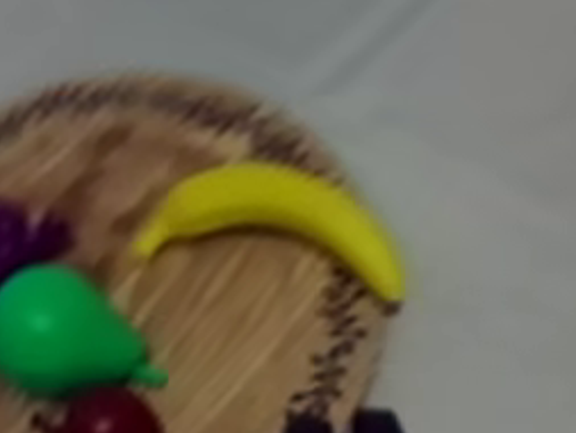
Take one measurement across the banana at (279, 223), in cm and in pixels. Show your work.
Actual size ≈ 12.6 cm
Opposite edges: (162, 203), (393, 243)
Apparent size = √((393 - 162)² + (243 - 203)²) = 234 px
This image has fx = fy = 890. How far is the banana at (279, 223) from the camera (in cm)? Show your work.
Depth = focal length · actual size / apparent size = 890 · 12.6 / 234 = 47.9 cm
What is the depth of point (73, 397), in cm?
39.4
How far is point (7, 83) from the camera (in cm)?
53.2
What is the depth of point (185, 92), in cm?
52.4
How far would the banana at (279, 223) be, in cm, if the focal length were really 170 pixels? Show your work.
Depth = focal length · actual size / apparent size = 170 · 12.6 / 234 = 9.2 cm
